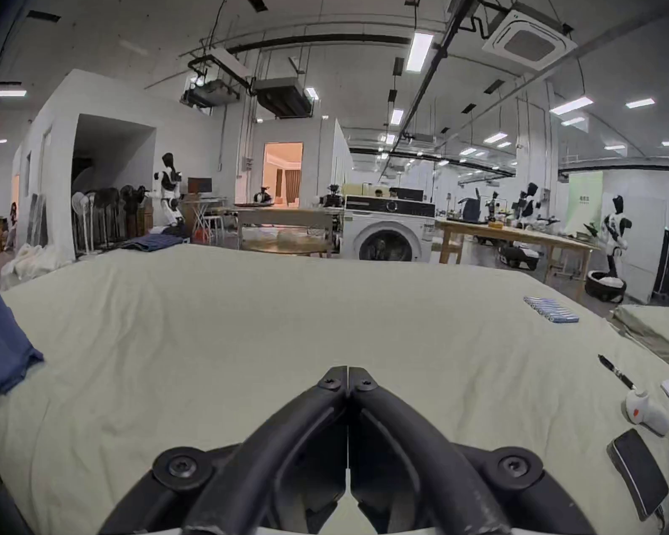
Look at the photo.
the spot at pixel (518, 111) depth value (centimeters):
457
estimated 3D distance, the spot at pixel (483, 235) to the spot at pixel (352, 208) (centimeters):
92
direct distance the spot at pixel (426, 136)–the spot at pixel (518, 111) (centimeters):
342
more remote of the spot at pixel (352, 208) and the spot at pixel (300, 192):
spot at pixel (300, 192)
